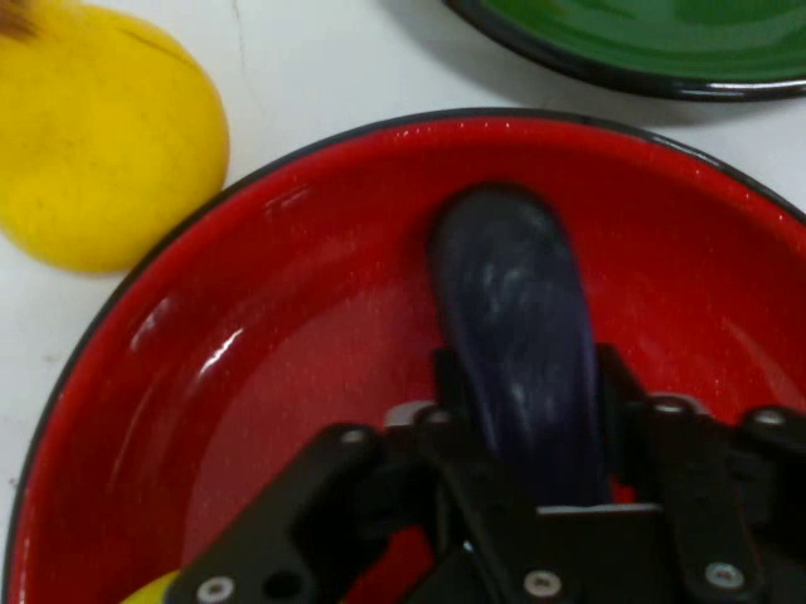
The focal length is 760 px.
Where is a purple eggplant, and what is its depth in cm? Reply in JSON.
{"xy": [516, 315], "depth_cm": 18.5}
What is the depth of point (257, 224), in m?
0.21
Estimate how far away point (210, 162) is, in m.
0.21
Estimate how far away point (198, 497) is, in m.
0.22
